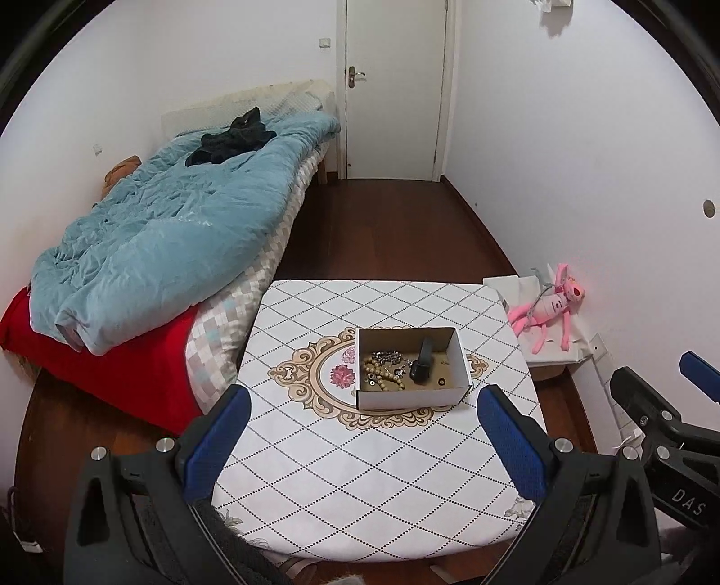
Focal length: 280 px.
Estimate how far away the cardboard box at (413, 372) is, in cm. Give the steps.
True size ≈ 13.7 cm
Edges: (412, 327), (414, 408)
Apparent size = √((414 - 412)² + (408 - 327)²) = 81 px
Distance from the camera = focal length · true size / apparent size = 280 · 13.7 / 81 = 47.4 cm
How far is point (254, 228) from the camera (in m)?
0.633
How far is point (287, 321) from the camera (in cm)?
55.9
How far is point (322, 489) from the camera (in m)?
0.337
